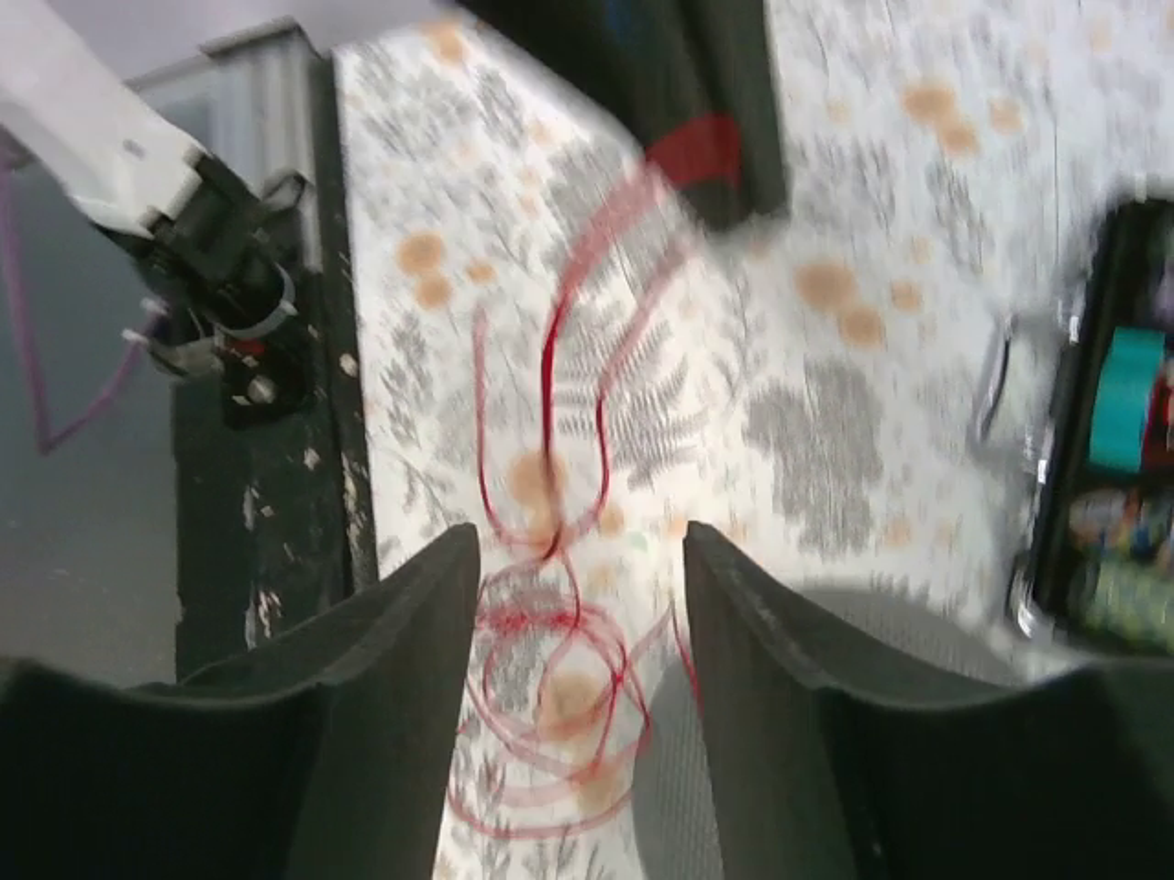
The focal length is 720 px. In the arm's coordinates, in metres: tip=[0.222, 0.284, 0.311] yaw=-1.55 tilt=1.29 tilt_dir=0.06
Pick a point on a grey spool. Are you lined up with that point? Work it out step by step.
Grey spool: at (674, 824)
Going straight down, the gripper lands at: (663, 686)
Error right in the image ≈ 0.006 m
Error up in the image ≈ -0.067 m
Image right, in the arm's axes = (cos(yaw), sin(yaw)) = (cos(-1.55), sin(-1.55)) = (0.021, -1.000)
Image up, in the arm's axes = (-sin(yaw), cos(yaw)) = (1.000, 0.021)
Move = error right × image right + error up × image up = 0.006 × (0.021, -1.000) + (-0.067) × (1.000, 0.021) = (-0.067, -0.007) m
Goal = tip + move = (0.222, 0.284) + (-0.067, -0.007) = (0.155, 0.277) m
Distance to move = √((-0.067)² + (-0.007)²) = 0.067 m
Lined up (within 0.02 m)? 0.067 ≥ 0.02, so no
